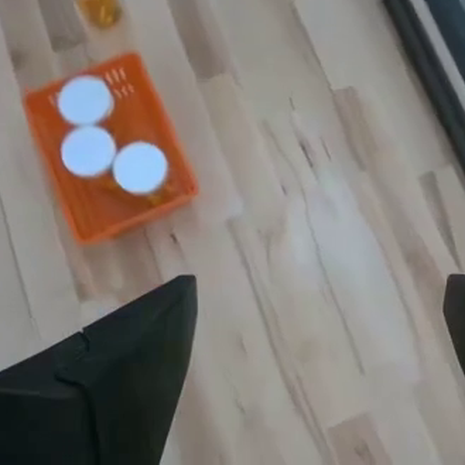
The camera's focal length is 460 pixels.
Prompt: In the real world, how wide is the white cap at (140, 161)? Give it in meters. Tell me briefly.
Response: Around 0.04 metres, I'd say.

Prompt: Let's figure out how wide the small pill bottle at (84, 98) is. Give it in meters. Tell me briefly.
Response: 0.05 metres wide.

